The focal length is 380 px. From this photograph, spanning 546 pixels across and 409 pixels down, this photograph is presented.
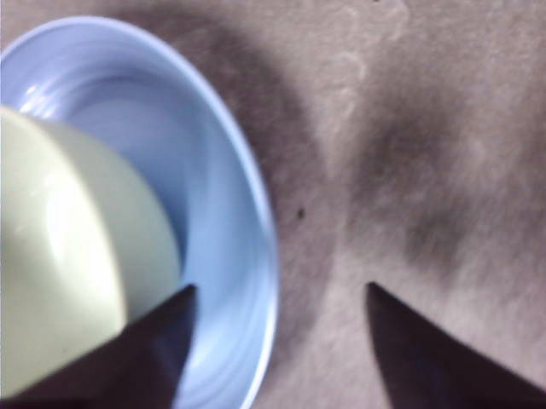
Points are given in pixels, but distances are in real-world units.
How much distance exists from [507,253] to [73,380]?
0.402 feet

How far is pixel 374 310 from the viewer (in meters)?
0.108

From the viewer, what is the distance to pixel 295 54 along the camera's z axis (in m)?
0.144

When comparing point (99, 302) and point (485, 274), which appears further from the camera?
point (99, 302)

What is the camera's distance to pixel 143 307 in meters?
0.115

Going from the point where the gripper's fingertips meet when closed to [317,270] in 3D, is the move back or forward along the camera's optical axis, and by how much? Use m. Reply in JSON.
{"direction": "forward", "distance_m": 0.027}

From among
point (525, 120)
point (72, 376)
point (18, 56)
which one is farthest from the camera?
point (18, 56)

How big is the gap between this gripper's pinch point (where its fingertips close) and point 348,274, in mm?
33

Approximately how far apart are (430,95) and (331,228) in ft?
0.189

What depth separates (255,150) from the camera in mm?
156

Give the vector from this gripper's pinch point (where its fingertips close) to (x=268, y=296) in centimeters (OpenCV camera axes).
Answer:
(-0.5, 0.6, 2.2)

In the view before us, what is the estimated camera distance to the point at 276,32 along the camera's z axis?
5.76 inches

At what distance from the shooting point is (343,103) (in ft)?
0.456

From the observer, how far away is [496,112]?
0.119 m

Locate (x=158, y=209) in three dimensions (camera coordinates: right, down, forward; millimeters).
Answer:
(-47, 2, 150)

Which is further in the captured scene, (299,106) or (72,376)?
(299,106)

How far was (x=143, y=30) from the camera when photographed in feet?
0.571

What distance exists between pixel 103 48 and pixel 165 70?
34mm

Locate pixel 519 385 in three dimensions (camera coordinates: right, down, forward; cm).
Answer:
(4.3, 3.3, 6.9)

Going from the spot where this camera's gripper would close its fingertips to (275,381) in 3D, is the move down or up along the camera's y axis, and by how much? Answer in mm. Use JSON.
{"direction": "down", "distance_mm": 46}

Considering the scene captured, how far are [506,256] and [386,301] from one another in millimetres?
47

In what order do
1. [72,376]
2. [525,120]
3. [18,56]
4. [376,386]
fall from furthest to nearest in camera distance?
[18,56] → [376,386] → [525,120] → [72,376]

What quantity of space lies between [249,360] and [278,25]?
132mm

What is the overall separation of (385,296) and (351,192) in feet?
0.145

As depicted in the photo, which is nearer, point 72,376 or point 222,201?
point 72,376

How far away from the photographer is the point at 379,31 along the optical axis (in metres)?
0.131

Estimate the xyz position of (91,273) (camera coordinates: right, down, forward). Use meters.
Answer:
(-0.091, 0.034, 0.187)
